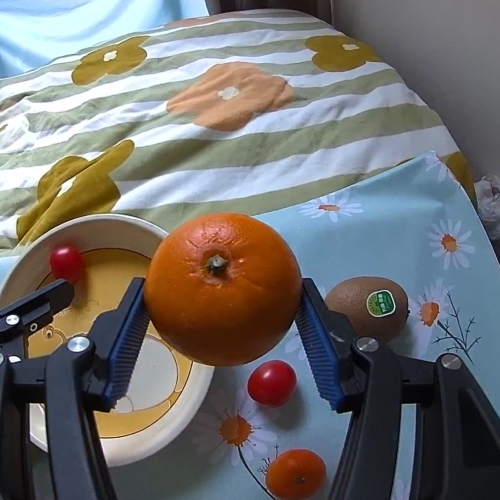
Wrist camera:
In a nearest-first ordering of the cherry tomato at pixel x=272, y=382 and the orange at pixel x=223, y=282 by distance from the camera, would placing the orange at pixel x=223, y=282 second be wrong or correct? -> Wrong
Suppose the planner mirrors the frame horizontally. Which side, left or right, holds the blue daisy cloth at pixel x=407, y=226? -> Left
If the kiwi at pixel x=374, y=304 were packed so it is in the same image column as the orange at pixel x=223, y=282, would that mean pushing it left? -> Yes
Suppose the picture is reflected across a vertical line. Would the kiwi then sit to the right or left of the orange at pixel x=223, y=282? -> Left
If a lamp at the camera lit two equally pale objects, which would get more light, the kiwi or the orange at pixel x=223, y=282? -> The orange
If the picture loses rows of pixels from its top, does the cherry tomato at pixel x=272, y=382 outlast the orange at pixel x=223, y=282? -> Yes
